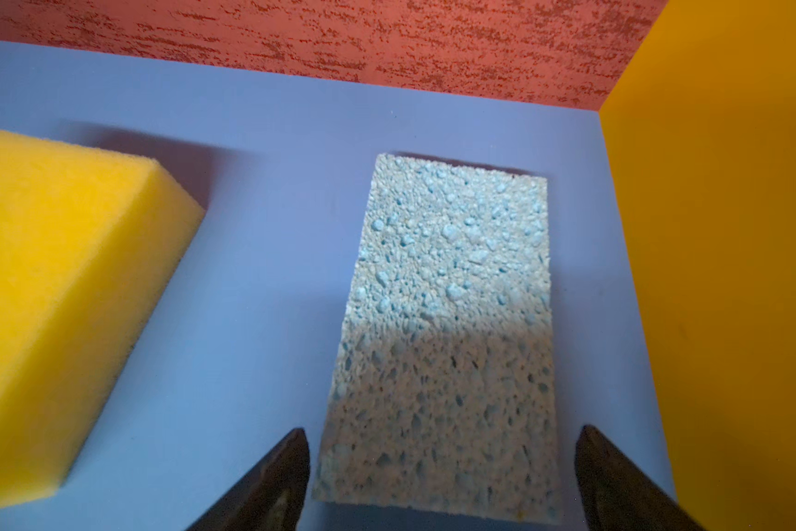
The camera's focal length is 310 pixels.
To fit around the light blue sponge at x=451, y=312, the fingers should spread 76 millimetres.
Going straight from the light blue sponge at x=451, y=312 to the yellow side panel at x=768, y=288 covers 92 millimetres.
